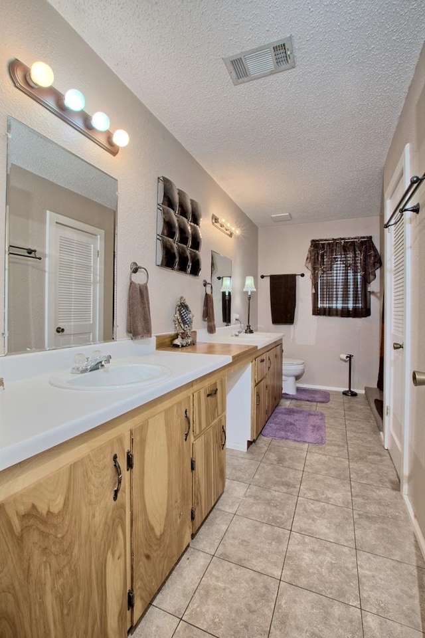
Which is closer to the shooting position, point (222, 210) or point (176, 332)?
point (176, 332)

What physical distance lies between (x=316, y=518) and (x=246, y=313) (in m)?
2.59

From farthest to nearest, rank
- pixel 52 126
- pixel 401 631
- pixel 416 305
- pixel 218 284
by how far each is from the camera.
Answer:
pixel 218 284, pixel 416 305, pixel 52 126, pixel 401 631

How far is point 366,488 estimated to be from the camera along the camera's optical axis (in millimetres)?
1792

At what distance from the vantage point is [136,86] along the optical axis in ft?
5.39

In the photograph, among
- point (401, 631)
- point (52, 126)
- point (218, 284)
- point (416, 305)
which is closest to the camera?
point (401, 631)

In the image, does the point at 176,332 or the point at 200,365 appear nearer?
the point at 200,365

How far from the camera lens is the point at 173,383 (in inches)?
41.1

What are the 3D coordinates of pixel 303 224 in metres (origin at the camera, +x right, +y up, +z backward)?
(1.31, 1.36, -4.13)

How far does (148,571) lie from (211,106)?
2.36 metres

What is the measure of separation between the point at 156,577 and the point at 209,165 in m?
2.72

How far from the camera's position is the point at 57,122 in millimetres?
1239

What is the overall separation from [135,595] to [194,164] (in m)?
2.64

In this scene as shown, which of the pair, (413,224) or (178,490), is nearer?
(178,490)

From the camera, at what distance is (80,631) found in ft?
2.36

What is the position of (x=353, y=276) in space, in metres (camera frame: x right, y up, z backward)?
(1.88, 0.57, -3.83)

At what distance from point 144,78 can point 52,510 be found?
6.56 feet

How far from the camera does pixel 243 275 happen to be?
3684mm

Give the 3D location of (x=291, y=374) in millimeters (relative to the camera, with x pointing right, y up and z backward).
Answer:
(1002, -700, -3629)

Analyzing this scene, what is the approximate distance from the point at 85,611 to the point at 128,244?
151 centimetres

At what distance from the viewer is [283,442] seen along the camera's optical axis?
241 cm

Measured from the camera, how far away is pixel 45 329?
1.20 meters

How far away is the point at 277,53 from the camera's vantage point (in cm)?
144
